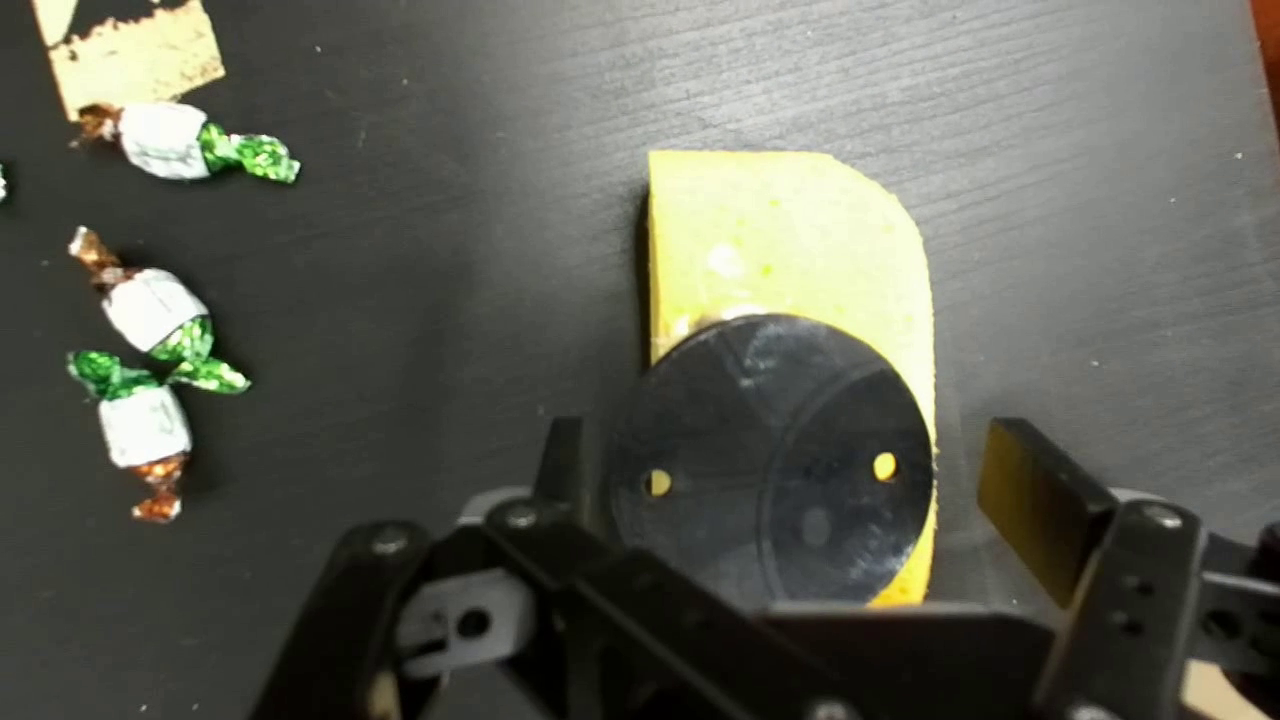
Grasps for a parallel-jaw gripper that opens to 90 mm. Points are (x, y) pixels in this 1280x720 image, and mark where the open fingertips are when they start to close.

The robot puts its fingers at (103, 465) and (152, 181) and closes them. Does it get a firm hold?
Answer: No

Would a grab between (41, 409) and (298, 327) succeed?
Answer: Yes

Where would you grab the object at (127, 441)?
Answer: [[73, 400], [267, 338]]

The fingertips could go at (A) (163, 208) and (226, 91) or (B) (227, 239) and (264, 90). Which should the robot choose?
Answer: A

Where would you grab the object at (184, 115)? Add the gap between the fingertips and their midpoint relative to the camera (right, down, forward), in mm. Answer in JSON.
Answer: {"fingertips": [[187, 217], [195, 77]], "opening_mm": 42, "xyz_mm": [-138, -65, 223]}

